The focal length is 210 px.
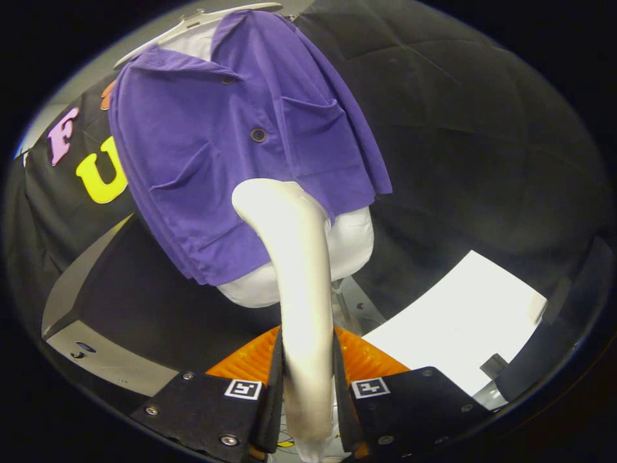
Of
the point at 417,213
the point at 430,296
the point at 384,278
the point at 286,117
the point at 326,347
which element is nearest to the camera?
the point at 326,347

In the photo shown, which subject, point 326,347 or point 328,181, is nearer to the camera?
point 326,347

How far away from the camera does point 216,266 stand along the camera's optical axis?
0.331 m

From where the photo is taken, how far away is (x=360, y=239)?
39.0 cm

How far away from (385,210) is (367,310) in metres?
0.648

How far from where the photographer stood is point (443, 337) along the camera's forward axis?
39.0cm

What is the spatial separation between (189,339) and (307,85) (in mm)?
591

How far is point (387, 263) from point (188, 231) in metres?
1.041

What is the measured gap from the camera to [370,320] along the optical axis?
103.5 cm

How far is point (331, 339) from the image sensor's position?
113mm

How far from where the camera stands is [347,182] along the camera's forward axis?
0.335 metres

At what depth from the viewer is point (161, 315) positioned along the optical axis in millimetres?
307

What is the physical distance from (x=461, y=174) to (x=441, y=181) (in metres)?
0.090

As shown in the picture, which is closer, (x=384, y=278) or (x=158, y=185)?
(x=158, y=185)

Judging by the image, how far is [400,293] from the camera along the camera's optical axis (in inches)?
41.77

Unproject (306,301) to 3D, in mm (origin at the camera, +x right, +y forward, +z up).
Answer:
(-1, 115, -46)

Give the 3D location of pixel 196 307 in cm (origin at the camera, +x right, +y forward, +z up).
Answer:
(-28.2, 44.6, -21.6)

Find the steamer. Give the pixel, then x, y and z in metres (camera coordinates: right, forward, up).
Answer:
(297, 276), at (-0.007, 0.121, -0.030)
